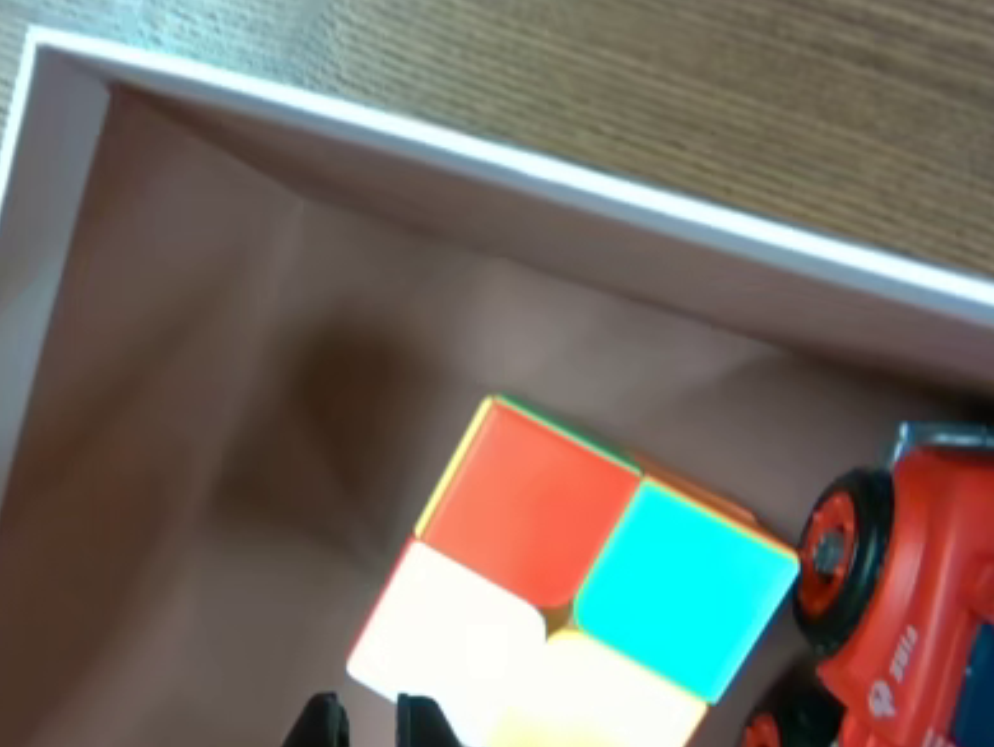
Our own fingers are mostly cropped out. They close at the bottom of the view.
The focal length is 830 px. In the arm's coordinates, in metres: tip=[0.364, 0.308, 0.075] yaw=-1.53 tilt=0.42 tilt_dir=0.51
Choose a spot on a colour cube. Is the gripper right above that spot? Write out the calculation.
Colour cube: at (584, 587)
Spot straight below the gripper: (419, 643)
Gap right in the picture ≈ 0.024 m
Gap up in the picture ≈ 0.010 m
Picture right, in the arm's axes = (cos(yaw), sin(yaw)) = (cos(-1.53), sin(-1.53)) = (0.041, -0.999)
Picture up, in the arm's axes = (-sin(yaw), cos(yaw)) = (0.999, 0.041)
Move = gap right × picture right + gap up × picture up = 0.024 × (0.041, -0.999) + 0.010 × (0.999, 0.041) = (0.011, -0.024) m
Goal = tip + move = (0.364, 0.308) + (0.011, -0.024) = (0.375, 0.284) m
Length of the move = √(0.011² + (-0.024)²) = 0.026 m
Lined up (within 0.02 m)? 0.026 ≥ 0.02, so no
